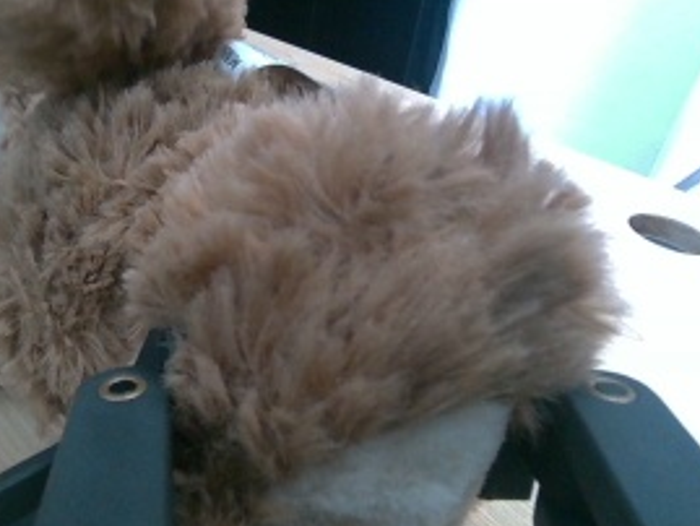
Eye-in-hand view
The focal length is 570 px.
### Could you estimate how far the spot at pixel (672, 14) is from the camera? Answer in a sentence.
I'd say 1.49 metres.

### Between the spot at pixel (610, 136) and the spot at pixel (186, 332), which is at greater depth? Tell me briefly.
The spot at pixel (610, 136), by depth.

### Checking: how far is the spot at pixel (602, 279) from the spot at pixel (186, 332)? Answer in a sentence.
That's roughly 0.06 metres.

